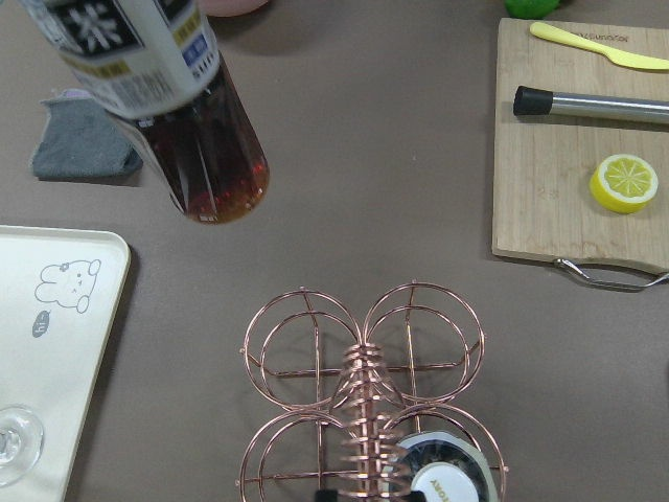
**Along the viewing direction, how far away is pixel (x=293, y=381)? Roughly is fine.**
Somewhere near 46cm.

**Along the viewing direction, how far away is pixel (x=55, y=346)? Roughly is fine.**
Somewhere near 48cm.

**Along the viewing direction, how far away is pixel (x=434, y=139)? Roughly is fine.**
Somewhere near 56cm.

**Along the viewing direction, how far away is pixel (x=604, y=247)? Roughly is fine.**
Somewhere near 48cm.

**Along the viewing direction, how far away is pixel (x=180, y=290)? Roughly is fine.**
Somewhere near 50cm.

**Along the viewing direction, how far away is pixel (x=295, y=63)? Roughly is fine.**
Somewhere near 62cm.

